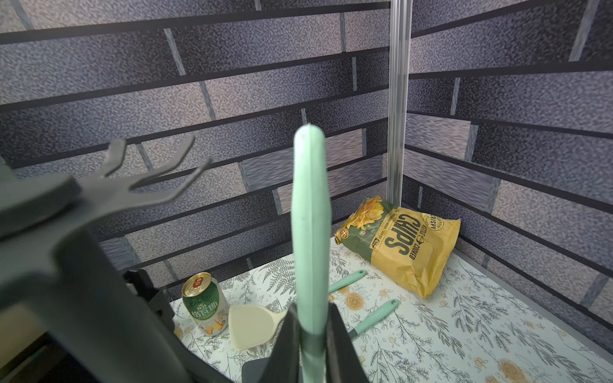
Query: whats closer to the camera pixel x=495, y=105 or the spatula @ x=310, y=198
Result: The spatula @ x=310, y=198
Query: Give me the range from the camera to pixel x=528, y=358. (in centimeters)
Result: Approximately 33.9 centimeters
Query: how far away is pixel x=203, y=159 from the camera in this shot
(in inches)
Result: Approximately 19.1 inches
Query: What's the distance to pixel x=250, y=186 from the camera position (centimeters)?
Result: Approximately 54.9 centimeters
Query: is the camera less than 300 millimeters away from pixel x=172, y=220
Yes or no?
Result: No
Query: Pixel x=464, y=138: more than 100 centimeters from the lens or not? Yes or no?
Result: No
